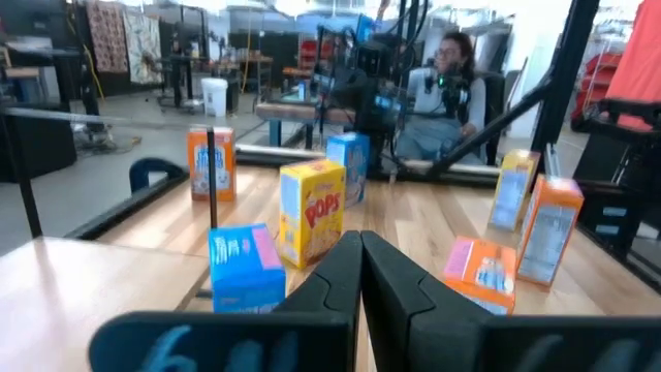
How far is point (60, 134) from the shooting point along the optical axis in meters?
3.000

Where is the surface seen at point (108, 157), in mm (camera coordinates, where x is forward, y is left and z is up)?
(3393, 2289, 321)

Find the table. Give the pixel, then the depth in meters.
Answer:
(403, 222), 0.557 meters

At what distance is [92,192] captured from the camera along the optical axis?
2578 millimetres

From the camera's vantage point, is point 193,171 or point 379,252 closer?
point 379,252

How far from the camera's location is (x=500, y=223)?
1.841ft

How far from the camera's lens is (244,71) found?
4.569 metres

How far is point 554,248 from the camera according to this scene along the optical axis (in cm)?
39.7

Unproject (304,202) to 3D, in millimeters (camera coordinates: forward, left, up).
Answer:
(385, 33, -15)

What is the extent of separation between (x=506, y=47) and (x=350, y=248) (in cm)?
536.1

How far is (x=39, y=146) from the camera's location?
283.9 centimetres

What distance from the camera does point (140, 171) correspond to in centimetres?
63.7

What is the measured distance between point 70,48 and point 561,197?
4.822 m

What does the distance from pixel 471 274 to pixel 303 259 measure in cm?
23.1

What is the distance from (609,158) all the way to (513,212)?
90.68 inches

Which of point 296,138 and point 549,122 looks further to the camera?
point 296,138

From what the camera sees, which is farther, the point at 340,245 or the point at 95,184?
the point at 95,184

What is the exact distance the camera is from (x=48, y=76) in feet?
11.129
